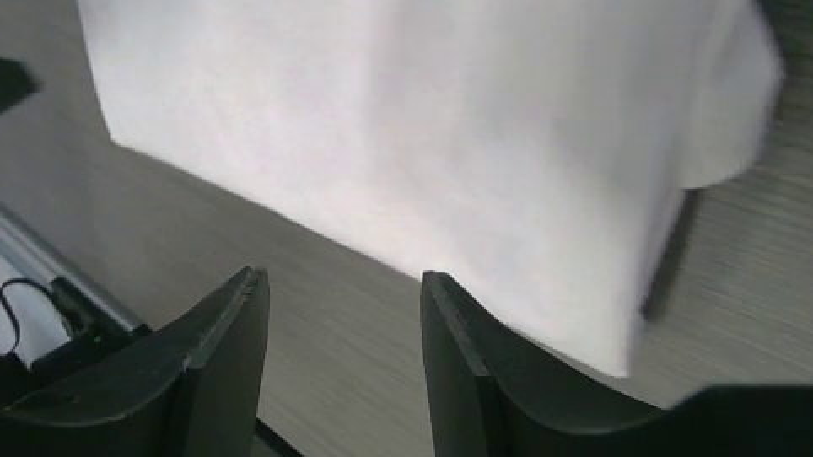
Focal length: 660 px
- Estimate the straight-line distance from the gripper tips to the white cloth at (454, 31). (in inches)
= 3.2
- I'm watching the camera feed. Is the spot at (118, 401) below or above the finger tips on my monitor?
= below
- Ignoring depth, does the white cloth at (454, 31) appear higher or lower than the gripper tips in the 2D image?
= higher
